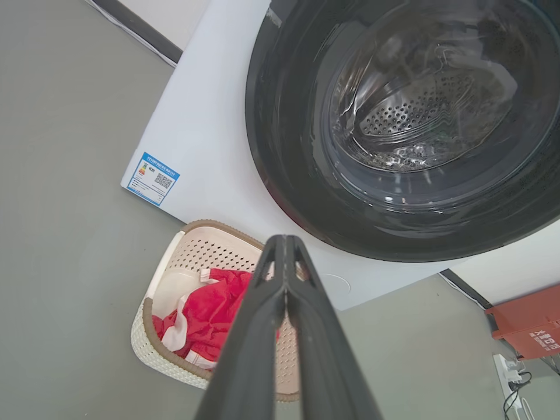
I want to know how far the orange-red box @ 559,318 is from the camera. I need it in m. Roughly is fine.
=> Roughly 1.13 metres.
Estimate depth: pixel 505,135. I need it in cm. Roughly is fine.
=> About 38 centimetres from the camera.
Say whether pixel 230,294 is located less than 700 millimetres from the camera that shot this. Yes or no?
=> Yes
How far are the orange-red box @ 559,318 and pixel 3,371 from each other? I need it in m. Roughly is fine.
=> About 1.73 metres, straight-line.
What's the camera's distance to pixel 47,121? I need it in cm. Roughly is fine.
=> I'd say 56 centimetres.
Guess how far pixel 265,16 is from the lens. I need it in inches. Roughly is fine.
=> 11 inches or so.
